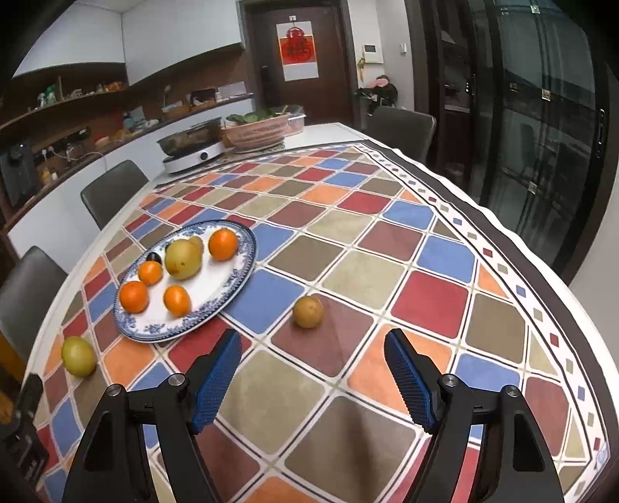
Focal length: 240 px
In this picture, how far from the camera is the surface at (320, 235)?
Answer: Roughly 30.2 centimeters
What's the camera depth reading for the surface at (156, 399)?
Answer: Roughly 5.7 centimeters
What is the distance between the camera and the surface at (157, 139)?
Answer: Roughly 145.1 centimeters
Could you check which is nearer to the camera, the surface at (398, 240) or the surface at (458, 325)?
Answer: The surface at (458, 325)
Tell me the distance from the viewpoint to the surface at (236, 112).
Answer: Roughly 152.6 centimeters
